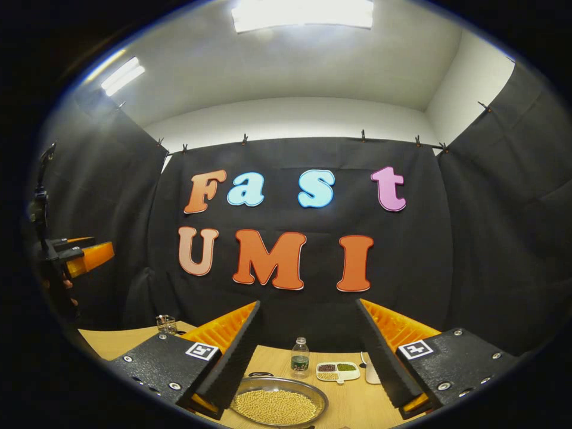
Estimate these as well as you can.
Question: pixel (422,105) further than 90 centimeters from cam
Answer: Yep

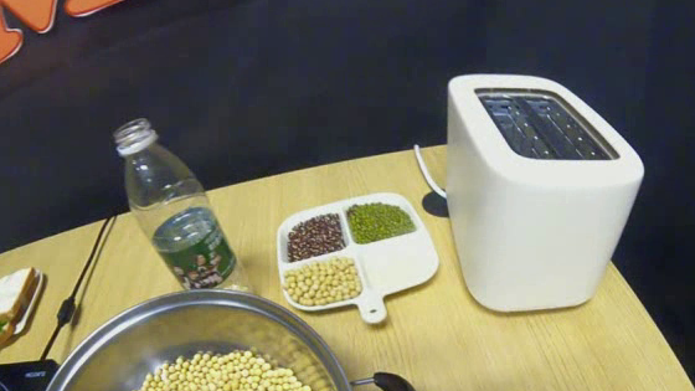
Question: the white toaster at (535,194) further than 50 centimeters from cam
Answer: Nope

